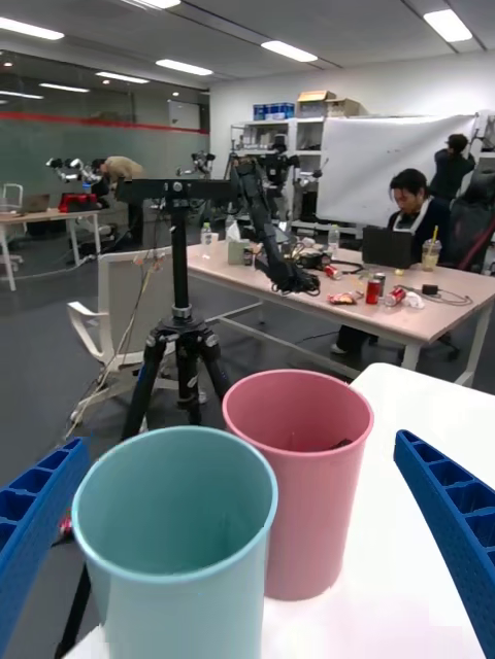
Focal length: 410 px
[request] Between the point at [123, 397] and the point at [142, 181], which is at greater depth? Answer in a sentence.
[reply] When the point at [123, 397] and the point at [142, 181] are compared by camera distance, the farther is the point at [123, 397].
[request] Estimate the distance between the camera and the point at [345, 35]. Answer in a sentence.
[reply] From the lens, the point at [345, 35] is about 5.26 m away.
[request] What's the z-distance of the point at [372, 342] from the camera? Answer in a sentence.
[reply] The point at [372, 342] appears at a camera distance of 3.16 m.
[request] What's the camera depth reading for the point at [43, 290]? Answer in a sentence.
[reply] The camera depth at the point at [43, 290] is 4.21 m.
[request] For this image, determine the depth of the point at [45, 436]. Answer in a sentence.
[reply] The point at [45, 436] lies at roughly 2.04 m from the camera.
